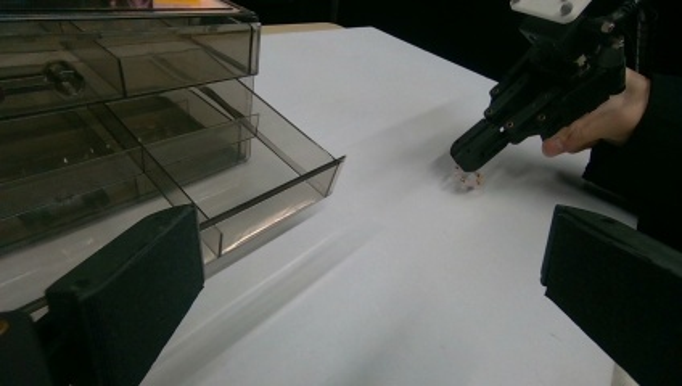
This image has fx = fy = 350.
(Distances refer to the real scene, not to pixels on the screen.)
Operator: Straight-line distance, point <237, 95> to point <362, 272>?
Robot: 137 millimeters
Operator: Straight-line distance, point <629, 113> to point <509, 242>?
Robot: 143 millimeters
Operator: Straight-line distance, point <538, 221> to point <415, 172>?
Robot: 108 millimeters
Operator: the depth at point <362, 272>?
Robot: 209 millimeters
Operator: Does the camera see point <538, 221> at a greater distance than point <137, 160>?
Robot: yes
Operator: Estimate depth: point <237, 95>.
Robot: 224 millimeters
Operator: i need the depth for point <415, 172>
Robot: 306 millimeters
Operator: Compute the depth of point <629, 113> in camera coordinates.
Robot: 273 millimeters
